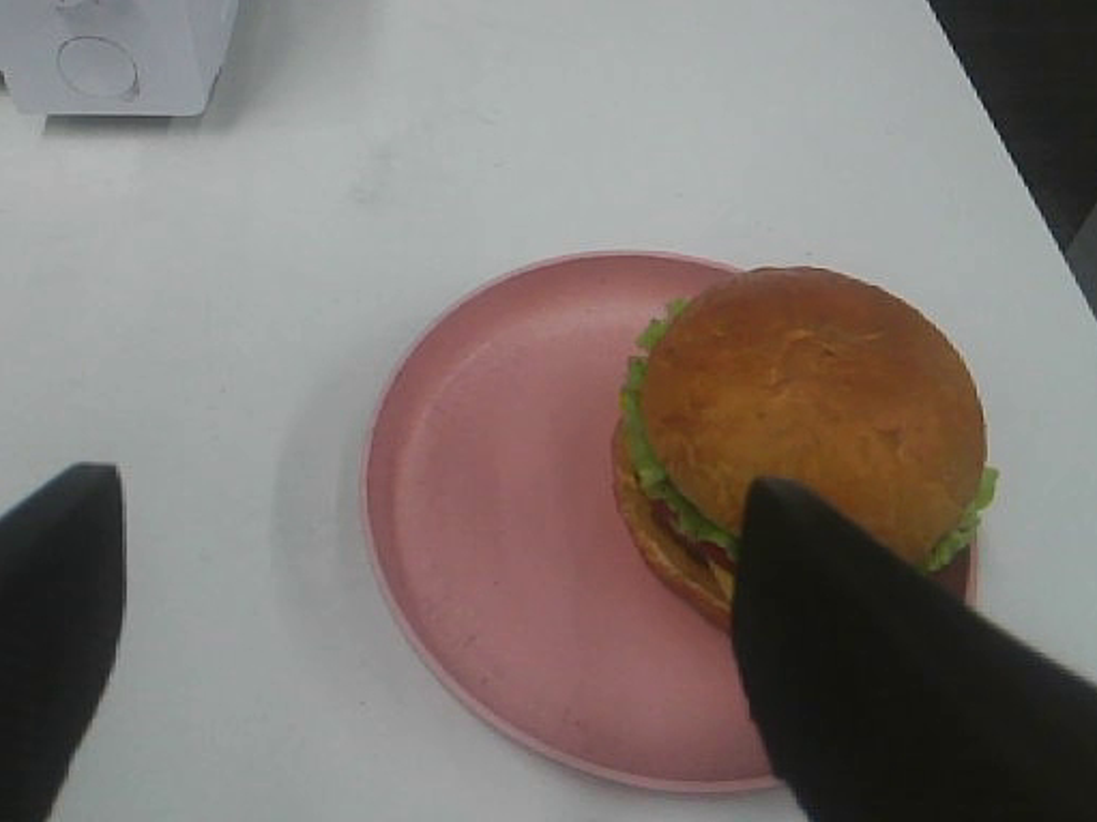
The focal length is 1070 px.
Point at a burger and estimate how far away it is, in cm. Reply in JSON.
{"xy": [801, 402], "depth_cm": 30.8}
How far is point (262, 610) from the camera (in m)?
0.37
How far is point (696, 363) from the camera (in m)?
0.33
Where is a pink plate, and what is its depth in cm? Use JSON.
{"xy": [494, 522], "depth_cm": 38.6}
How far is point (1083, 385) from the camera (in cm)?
43.1
